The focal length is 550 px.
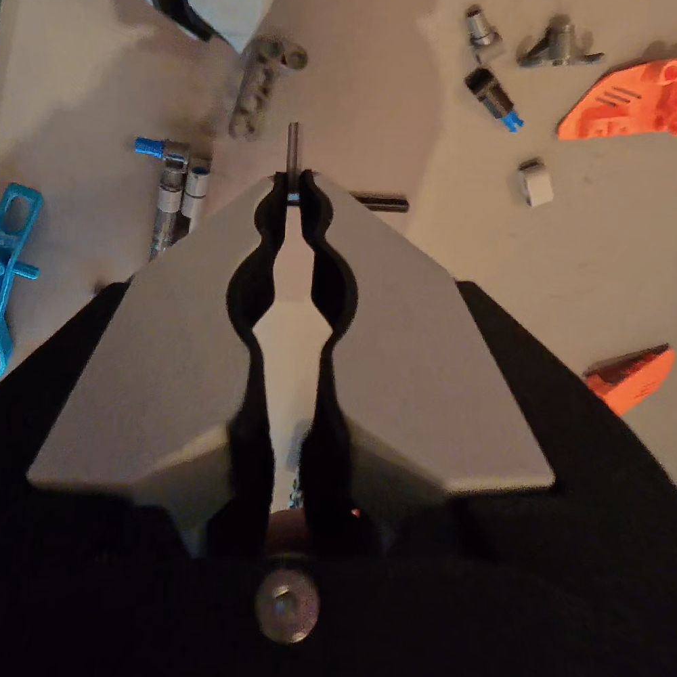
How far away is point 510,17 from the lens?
154 millimetres

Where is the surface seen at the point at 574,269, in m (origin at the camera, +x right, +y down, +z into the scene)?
(0.094, -0.032, 0.228)

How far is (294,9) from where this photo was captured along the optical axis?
14.5cm

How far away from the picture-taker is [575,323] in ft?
0.817

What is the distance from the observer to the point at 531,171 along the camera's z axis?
7.38 inches

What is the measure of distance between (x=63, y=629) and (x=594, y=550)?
5.3 cm

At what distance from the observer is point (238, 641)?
0.053 metres

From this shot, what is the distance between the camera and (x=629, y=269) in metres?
0.231

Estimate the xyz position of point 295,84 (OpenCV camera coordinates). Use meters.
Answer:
(-0.014, -0.083, 0.161)

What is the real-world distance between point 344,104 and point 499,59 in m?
0.051

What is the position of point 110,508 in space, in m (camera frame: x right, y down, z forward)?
(-0.026, 0.018, 0.064)

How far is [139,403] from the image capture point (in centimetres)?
7.4

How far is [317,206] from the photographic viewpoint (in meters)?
0.114

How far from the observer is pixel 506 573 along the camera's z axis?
0.195ft
